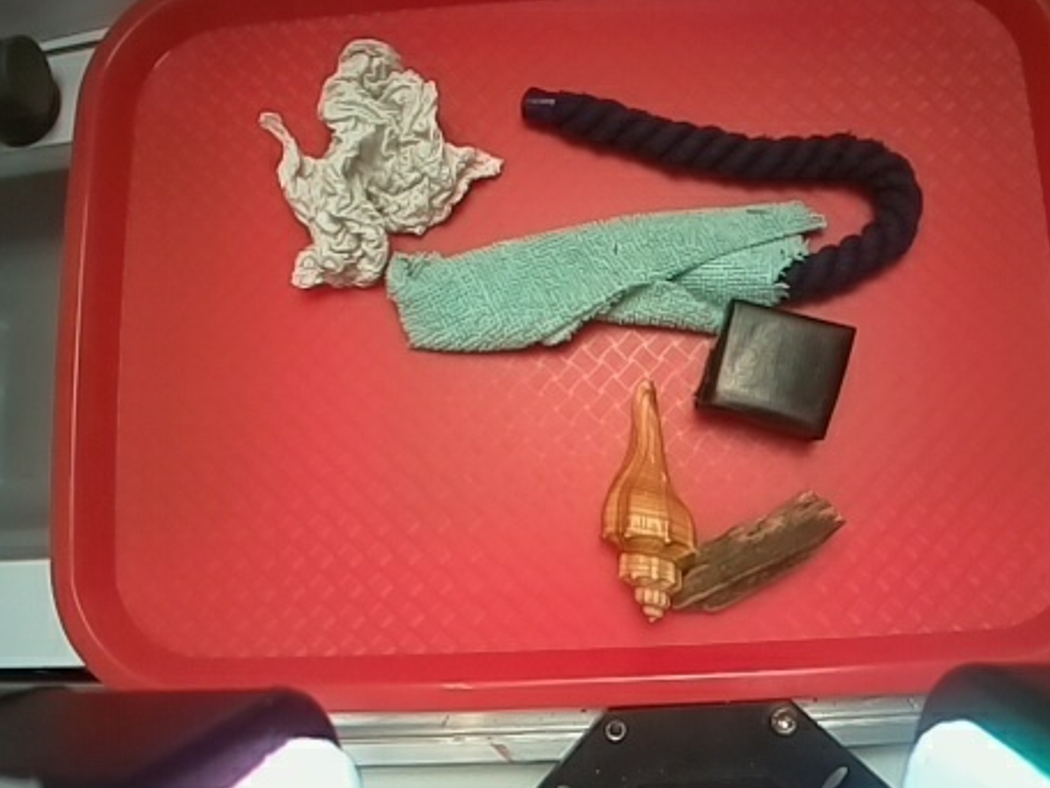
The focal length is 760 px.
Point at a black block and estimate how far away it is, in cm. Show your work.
Location: (777, 369)
Edge pixels: (713, 349), (841, 388)
Size in the image = sqrt((841 - 713)**2 + (388 - 349)**2) = 134 px
Real size ~ 4.7 cm
Depth = focal length * real size / size in the image = 760 * 4.7 / 134 = 26.7 cm
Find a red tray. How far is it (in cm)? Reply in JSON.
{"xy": [203, 549], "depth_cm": 29.0}
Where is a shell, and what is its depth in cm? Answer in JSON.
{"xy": [650, 505], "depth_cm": 26.6}
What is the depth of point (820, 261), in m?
0.279
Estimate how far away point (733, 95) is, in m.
0.299
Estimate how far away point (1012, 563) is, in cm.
28.2
